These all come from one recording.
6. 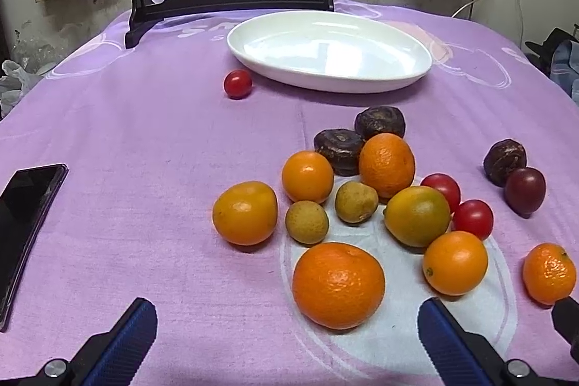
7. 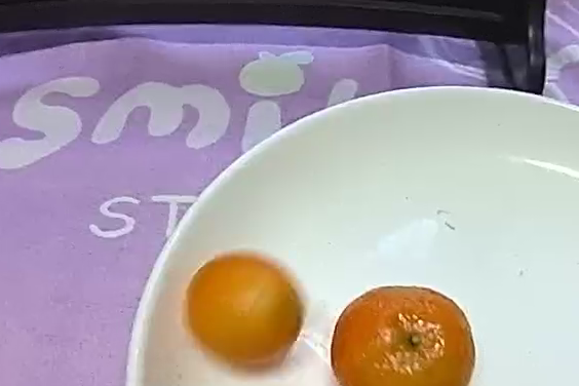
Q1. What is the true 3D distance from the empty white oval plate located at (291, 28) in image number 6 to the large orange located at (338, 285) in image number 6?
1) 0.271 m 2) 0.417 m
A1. 2)

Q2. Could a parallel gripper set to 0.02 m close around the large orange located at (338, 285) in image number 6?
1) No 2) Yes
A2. 1)

